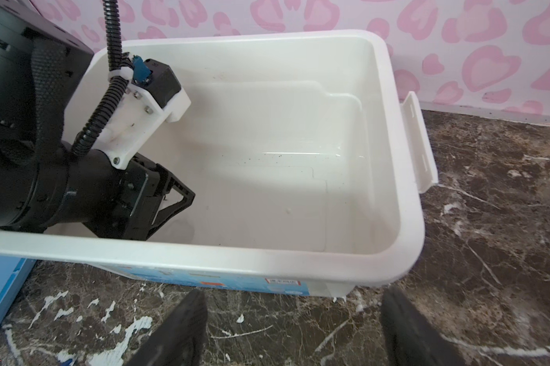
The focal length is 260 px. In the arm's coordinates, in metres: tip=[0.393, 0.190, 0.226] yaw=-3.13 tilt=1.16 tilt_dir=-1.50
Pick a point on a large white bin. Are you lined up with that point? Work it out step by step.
Large white bin: at (300, 153)
Going straight down, the gripper lands at: (314, 355)
Offset right in the image ≈ -0.006 m
Offset up in the image ≈ 0.233 m
Image right, in the arm's axes = (cos(yaw), sin(yaw)) = (cos(-3.13), sin(-3.13)) = (-1.000, -0.012)
Image up, in the arm's axes = (-sin(yaw), cos(yaw)) = (0.012, -1.000)
Move = offset right · image right + offset up · image up = -0.006 · (-1.000, -0.012) + 0.233 · (0.012, -1.000) = (0.009, -0.233) m
New position = tip + move = (0.393, 0.190) + (0.009, -0.233) = (0.402, -0.043) m
Length of the move = √(0.009² + (-0.233)²) = 0.233 m
Lined up (within 0.02 m)? 0.233 ≥ 0.02, so no
